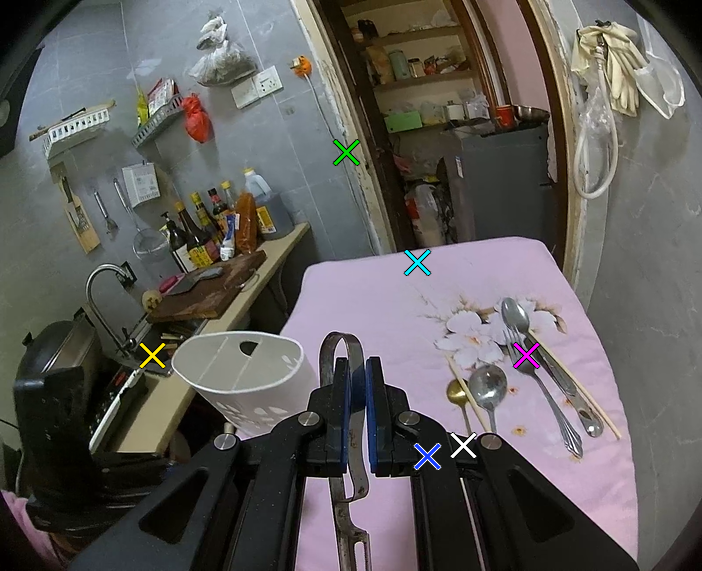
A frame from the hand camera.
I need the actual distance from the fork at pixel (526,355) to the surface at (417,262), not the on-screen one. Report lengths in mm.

266 mm.

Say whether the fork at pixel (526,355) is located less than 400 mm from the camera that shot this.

Yes.

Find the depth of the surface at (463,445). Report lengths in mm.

70 mm.

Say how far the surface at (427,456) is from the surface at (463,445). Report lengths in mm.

16 mm.

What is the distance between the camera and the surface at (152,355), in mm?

623 mm.

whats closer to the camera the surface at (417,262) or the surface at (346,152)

The surface at (417,262).

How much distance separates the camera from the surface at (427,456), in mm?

62 mm.

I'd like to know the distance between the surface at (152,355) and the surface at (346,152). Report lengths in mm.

839 mm.

